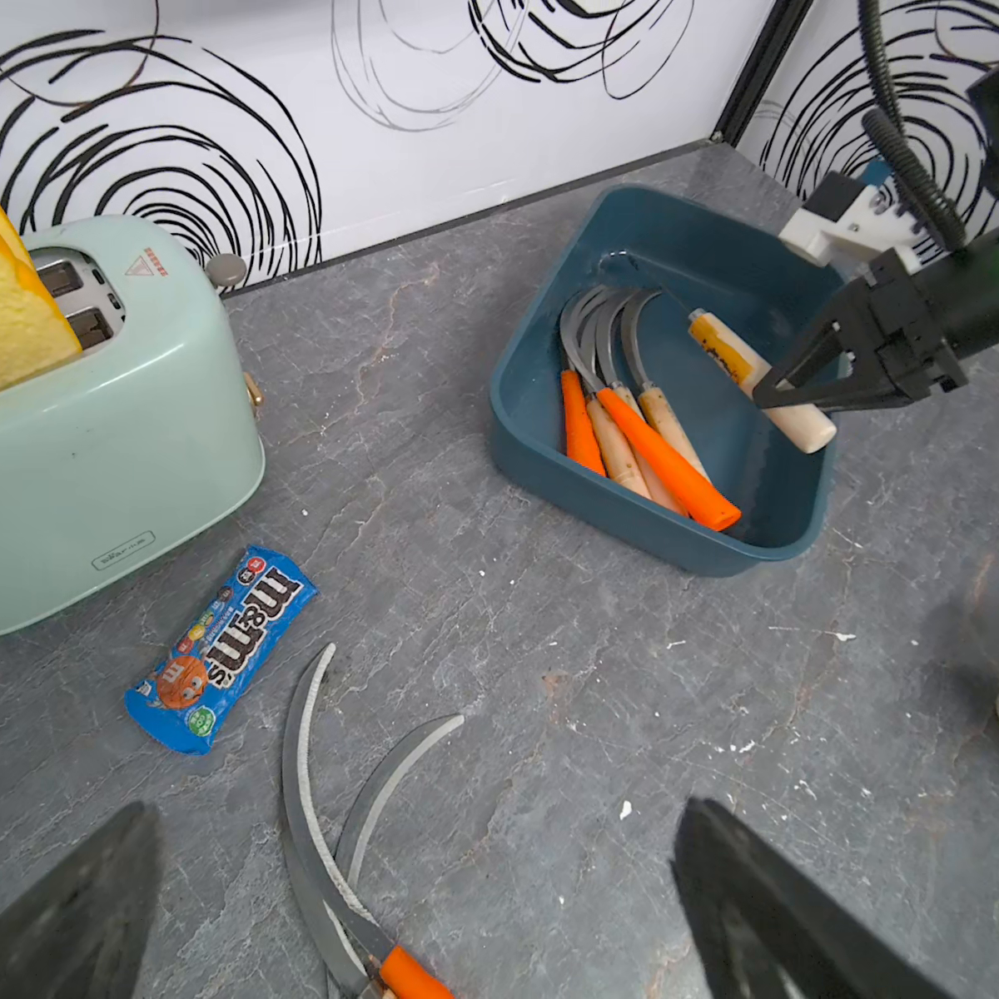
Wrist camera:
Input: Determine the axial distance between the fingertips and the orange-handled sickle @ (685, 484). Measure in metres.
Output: That'd be 0.312 m.
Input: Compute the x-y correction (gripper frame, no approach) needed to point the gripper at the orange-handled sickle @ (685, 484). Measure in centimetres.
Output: Move the gripper 19.9 cm right and 8.7 cm down.
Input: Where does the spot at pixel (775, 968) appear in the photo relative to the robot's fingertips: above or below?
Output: In the photo, the spot at pixel (775, 968) is below the robot's fingertips.
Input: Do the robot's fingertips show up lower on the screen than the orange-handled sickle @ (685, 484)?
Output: Yes.
